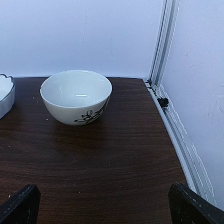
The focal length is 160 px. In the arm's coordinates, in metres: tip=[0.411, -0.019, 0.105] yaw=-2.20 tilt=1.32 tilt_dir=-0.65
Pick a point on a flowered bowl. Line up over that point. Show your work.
Flowered bowl: at (75, 95)
Where the gripper would land: (100, 223)
Error right in the image ≈ -0.048 m
Error up in the image ≈ 0.214 m
Image right, in the arm's axes = (cos(yaw), sin(yaw)) = (cos(-2.20), sin(-2.20)) = (-0.589, -0.808)
Image up, in the arm's axes = (-sin(yaw), cos(yaw)) = (0.808, -0.589)
Move = error right · image right + error up · image up = -0.048 · (-0.589, -0.808) + 0.214 · (0.808, -0.589) = (0.201, -0.087) m
New position = tip + move = (0.411, -0.019) + (0.201, -0.087) = (0.612, -0.106) m
Distance to move = √(0.201² + (-0.087)²) = 0.219 m
Lined up already (within 0.02 m)? 0.219 ≥ 0.02, so no
